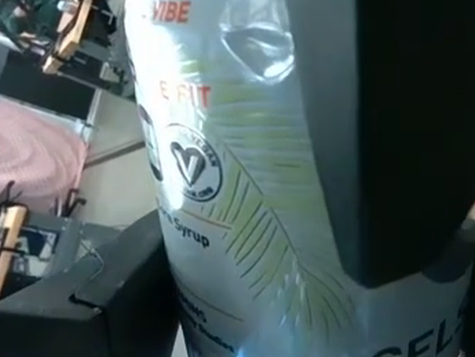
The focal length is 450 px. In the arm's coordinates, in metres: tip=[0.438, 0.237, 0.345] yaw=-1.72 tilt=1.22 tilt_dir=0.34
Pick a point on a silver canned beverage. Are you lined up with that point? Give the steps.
Silver canned beverage: pixel (284, 323)
Going straight down, the gripper lands: right of the image
Offset right in the image ≈ 0.015 m (as if seen from straight overhead; perspective puts the point's pixel left of the landing spot)
Offset up in the image ≈ -0.031 m
Image right, in the arm's axes = (cos(yaw), sin(yaw)) = (cos(-1.72), sin(-1.72)) = (-0.149, -0.989)
Image up, in the arm's axes = (-sin(yaw), cos(yaw)) = (0.989, -0.149)
Move = offset right × image right + offset up × image up = 0.015 × (-0.149, -0.989) + (-0.031) × (0.989, -0.149) = (-0.033, -0.010) m
Target = tip + move = (0.438, 0.237) + (-0.033, -0.010) = (0.405, 0.227) m
Length of the move = √((-0.033)² + (-0.010)²) = 0.034 m
Lined up (within 0.02 m)? 0.034 ≥ 0.02, so no
